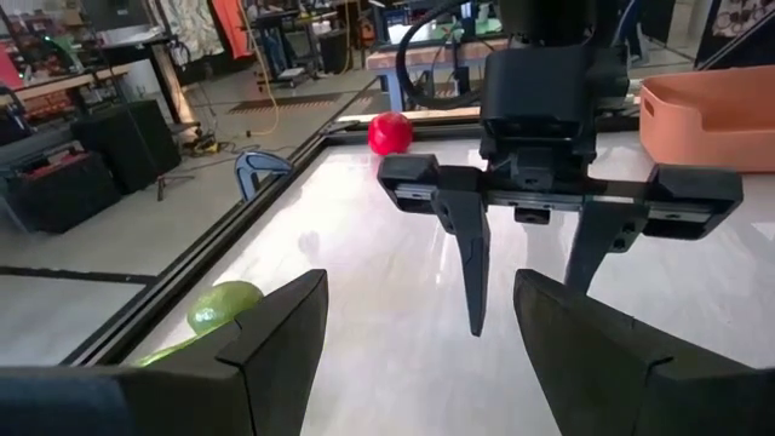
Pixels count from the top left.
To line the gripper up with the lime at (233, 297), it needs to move 13 cm left.
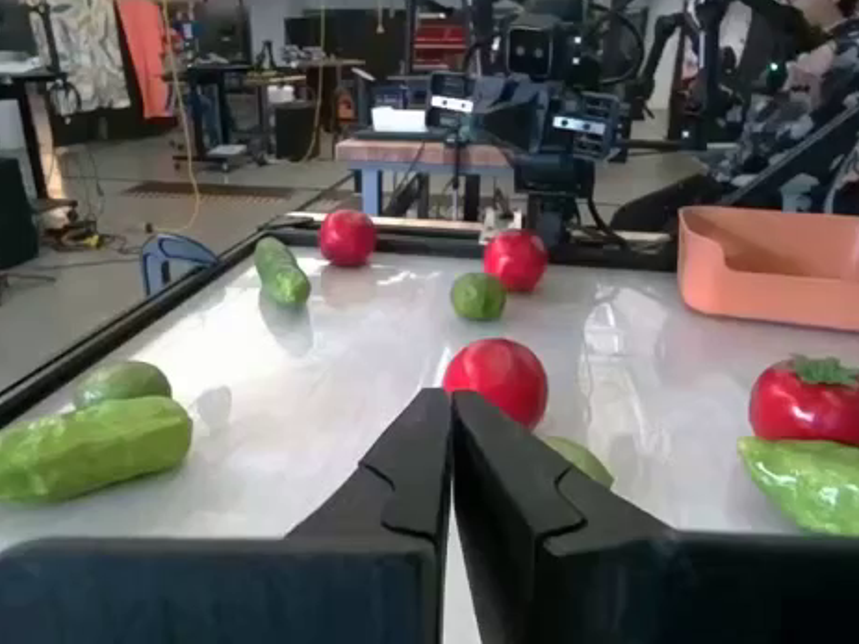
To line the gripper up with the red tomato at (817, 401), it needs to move 22 cm right.
